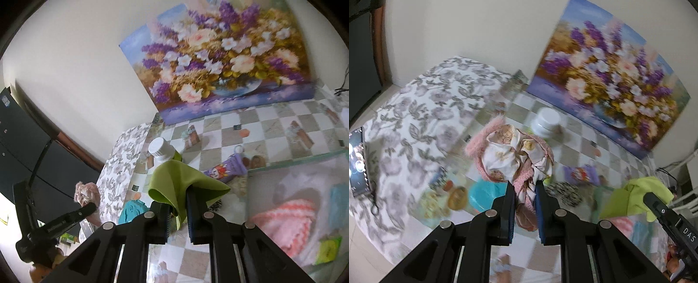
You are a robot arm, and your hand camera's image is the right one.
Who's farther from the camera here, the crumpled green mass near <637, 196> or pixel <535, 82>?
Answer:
Pixel <535, 82>.
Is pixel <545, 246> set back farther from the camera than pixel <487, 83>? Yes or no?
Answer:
No.
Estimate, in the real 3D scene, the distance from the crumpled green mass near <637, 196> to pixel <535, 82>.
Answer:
About 44.1 centimetres.
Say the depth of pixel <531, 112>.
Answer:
About 44.8 centimetres.
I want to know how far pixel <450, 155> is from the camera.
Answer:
About 28.8 centimetres.
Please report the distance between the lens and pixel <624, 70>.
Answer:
About 35.6 centimetres.
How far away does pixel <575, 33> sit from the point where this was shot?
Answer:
About 34.0 centimetres.
